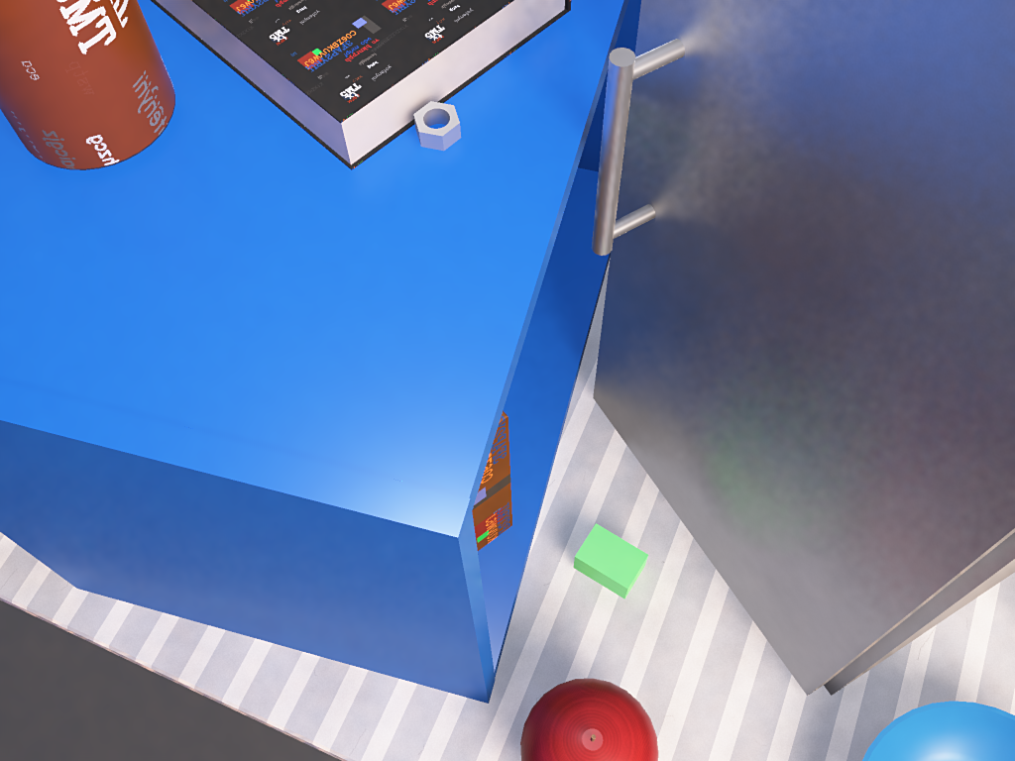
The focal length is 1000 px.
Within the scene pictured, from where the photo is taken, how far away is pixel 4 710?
1.291 meters

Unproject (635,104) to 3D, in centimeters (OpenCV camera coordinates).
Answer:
(6.2, -13.3, 48.3)

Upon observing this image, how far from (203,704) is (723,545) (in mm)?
878

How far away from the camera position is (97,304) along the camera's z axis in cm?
42.8

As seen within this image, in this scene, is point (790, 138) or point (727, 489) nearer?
point (790, 138)

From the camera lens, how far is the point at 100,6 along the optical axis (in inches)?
15.80

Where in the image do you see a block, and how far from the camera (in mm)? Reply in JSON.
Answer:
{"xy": [610, 561], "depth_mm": 680}

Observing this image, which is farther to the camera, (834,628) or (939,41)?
(834,628)

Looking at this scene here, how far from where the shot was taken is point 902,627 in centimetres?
52.6

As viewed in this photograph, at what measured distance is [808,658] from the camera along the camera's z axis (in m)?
0.624

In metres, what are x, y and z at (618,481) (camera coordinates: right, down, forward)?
(0.081, 0.074, 0.735)

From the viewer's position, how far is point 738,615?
2.250 feet

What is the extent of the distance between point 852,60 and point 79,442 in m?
0.321

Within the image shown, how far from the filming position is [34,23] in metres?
0.386

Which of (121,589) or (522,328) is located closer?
(522,328)

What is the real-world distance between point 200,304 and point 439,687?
0.339m

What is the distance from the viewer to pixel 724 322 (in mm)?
509

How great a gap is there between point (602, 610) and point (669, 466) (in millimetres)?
110
